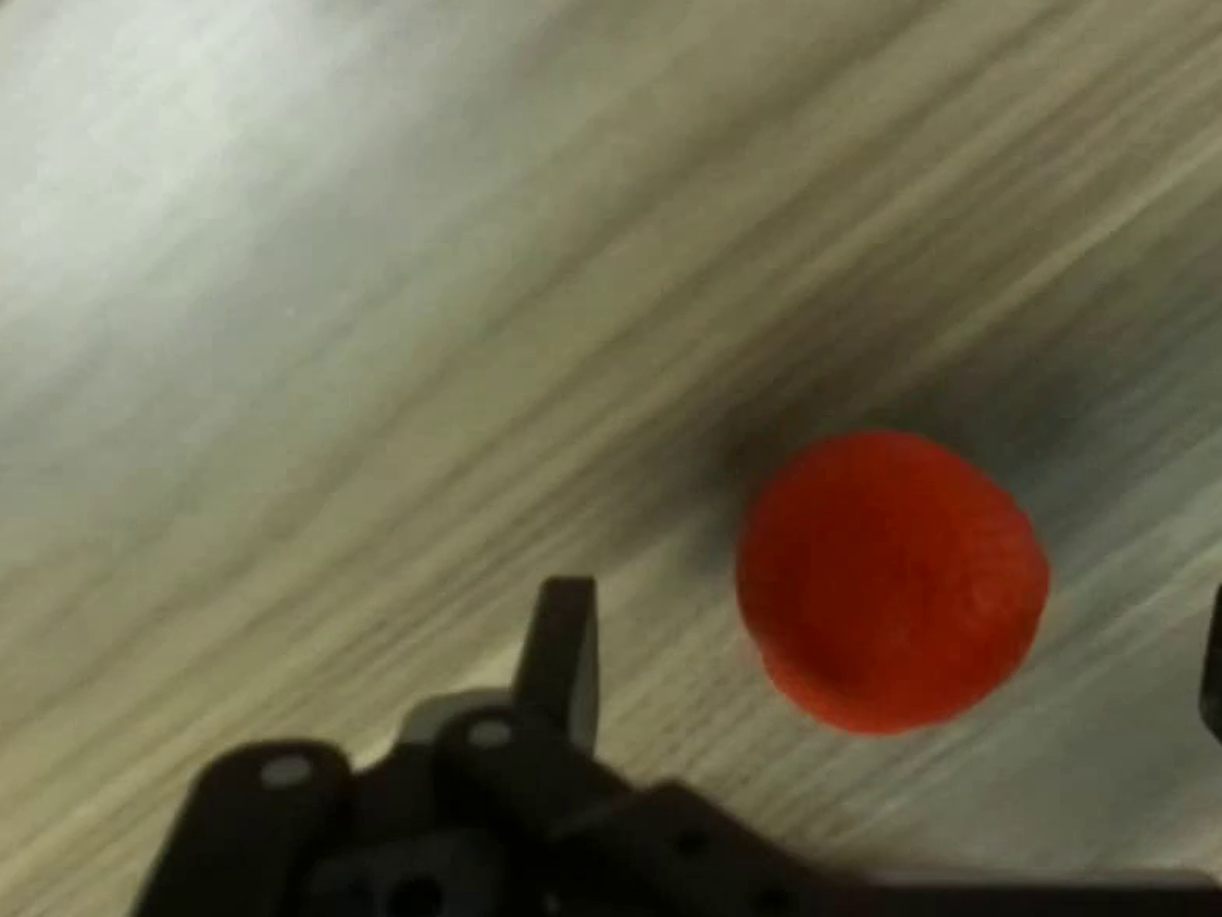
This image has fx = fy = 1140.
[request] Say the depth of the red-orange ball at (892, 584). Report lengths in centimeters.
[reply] Approximately 15.2 centimeters.
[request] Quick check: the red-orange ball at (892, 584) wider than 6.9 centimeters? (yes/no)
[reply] No.
